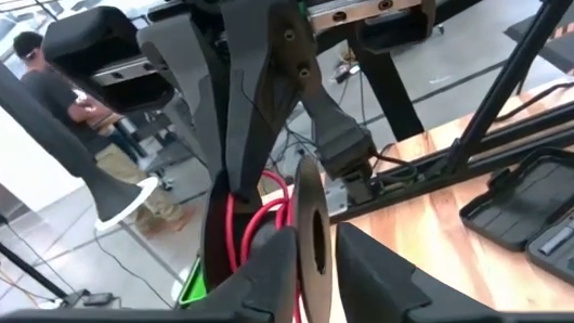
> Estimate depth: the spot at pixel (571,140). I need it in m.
0.469 m
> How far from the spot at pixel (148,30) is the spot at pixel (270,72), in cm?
5.5 cm
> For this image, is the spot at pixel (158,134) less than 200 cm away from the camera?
no
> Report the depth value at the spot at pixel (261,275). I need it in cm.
6.8 cm
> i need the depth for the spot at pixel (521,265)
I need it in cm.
38.1 cm
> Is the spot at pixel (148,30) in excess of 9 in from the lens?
no
